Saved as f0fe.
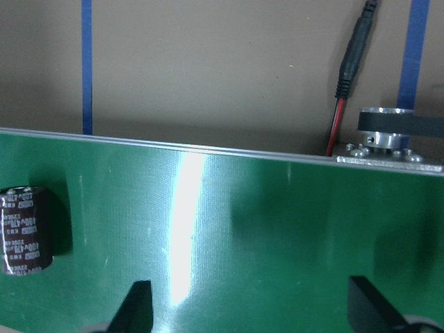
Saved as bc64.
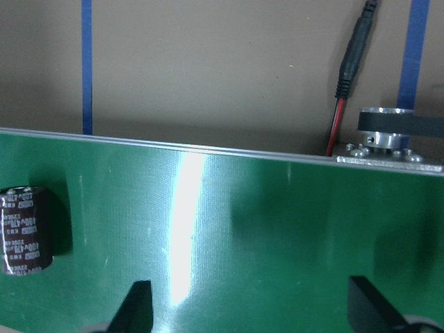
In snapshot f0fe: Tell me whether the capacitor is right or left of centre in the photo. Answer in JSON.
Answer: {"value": "left"}
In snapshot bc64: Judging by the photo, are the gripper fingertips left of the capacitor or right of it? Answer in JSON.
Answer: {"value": "right"}
